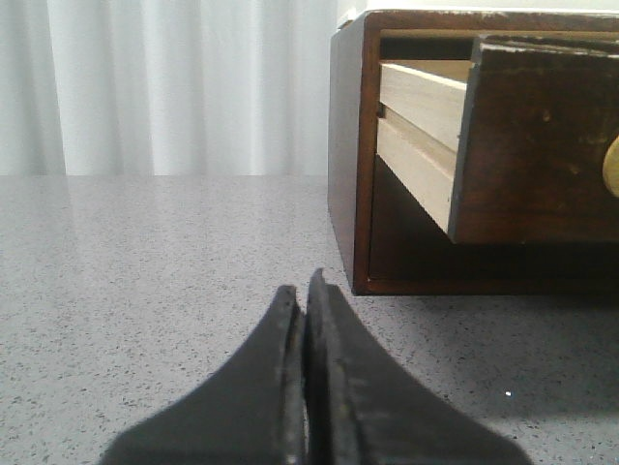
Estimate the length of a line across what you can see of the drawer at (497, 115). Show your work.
Real size ≈ 7.8 cm
Edges: (497, 36), (497, 243)
Apparent size = 243 - 36 = 207 px
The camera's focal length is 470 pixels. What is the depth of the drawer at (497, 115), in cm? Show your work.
Depth = focal length * real size / apparent size = 470 * 7.8 / 207 = 17.7 cm
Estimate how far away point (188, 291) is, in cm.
38.3
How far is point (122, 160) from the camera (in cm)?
77.3
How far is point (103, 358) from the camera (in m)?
0.294
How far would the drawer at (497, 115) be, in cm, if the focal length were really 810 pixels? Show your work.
Depth = focal length * real size / apparent size = 810 * 7.8 / 207 = 30.5 cm
